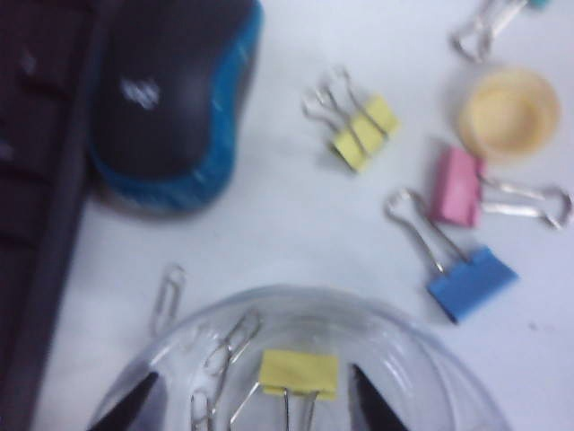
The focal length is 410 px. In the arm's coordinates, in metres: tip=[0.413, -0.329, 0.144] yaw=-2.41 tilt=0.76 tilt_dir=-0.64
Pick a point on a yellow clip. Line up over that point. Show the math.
Yellow clip: pixel (301, 373)
Where the gripper would land: (294, 358)
Error right in the image ≈ 0.002 m
Error up in the image ≈ -0.005 m
Image right, in the arm's axes = (cos(yaw), sin(yaw)) = (cos(-2.41), sin(-2.41)) = (-0.744, -0.668)
Image up, in the arm's axes = (-sin(yaw), cos(yaw)) = (0.668, -0.744)
Move = error right · image right + error up · image up = 0.002 · (-0.744, -0.668) + (-0.005) · (0.668, -0.744) = (-0.005, 0.002) m
Target = tip + move = (0.413, -0.329) + (-0.005, 0.002) = (0.408, -0.327) m
Length of the move = √((-0.005)² + 0.002²) = 0.005 m
Lined up to begin with (within 0.02 m)? 0.005 < 0.02, so yes
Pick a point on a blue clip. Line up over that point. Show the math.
Blue clip: pixel (463, 287)
Where the gripper would land: (294, 358)
Error right in the image ≈ 0.057 m
Error up in the image ≈ 0.025 m
Image right, in the arm's axes = (cos(yaw), sin(yaw)) = (cos(-2.41), sin(-2.41)) = (-0.744, -0.668)
Image up, in the arm's axes = (-sin(yaw), cos(yaw)) = (0.668, -0.744)
Move = error right · image right + error up · image up = 0.057 · (-0.744, -0.668) + 0.025 · (0.668, -0.744) = (-0.026, -0.057) m
Target = tip + move = (0.413, -0.329) + (-0.026, -0.057) = (0.387, -0.386) m
Length of the move = √((-0.026)² + (-0.057)²) = 0.063 m
Lined up to begin with (within 0.02 m)? 0.063 ≥ 0.02, so no
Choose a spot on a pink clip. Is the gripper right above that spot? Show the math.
Pink clip: pixel (457, 188)
Where the gripper would land: (294, 358)
Error right in the image ≈ 0.058 m
Error up in the image ≈ 0.060 m
Image right, in the arm's axes = (cos(yaw), sin(yaw)) = (cos(-2.41), sin(-2.41)) = (-0.744, -0.668)
Image up, in the arm's axes = (-sin(yaw), cos(yaw)) = (0.668, -0.744)
Move = error right · image right + error up · image up = 0.058 · (-0.744, -0.668) + 0.060 · (0.668, -0.744) = (-0.003, -0.083) m
Target = tip + move = (0.413, -0.329) + (-0.003, -0.083) = (0.410, -0.412) m
Length of the move = √((-0.003)² + (-0.083)²) = 0.083 m
Lined up (within 0.02 m)? 0.083 ≥ 0.02, so no
